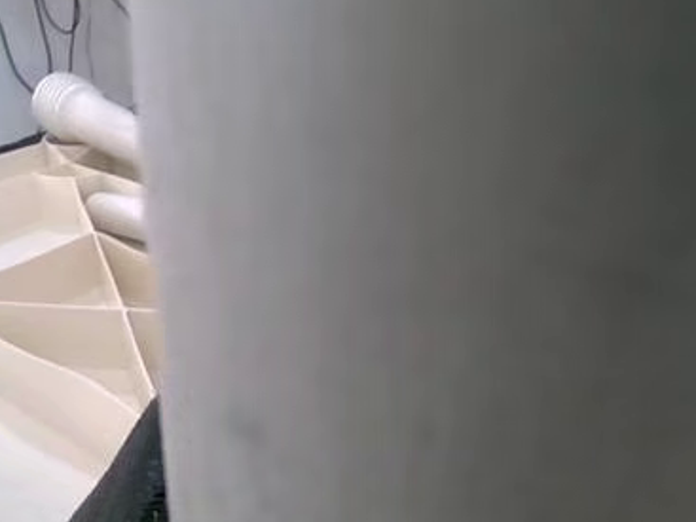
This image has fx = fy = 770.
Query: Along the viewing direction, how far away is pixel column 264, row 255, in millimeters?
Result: 49 mm
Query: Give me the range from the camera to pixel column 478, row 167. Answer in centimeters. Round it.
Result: 5 cm
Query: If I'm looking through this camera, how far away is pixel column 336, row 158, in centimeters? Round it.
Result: 5 cm
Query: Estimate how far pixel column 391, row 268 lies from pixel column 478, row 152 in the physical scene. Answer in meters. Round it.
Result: 0.01 m
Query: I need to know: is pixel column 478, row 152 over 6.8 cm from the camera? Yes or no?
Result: no
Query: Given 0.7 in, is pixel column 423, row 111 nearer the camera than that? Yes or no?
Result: no
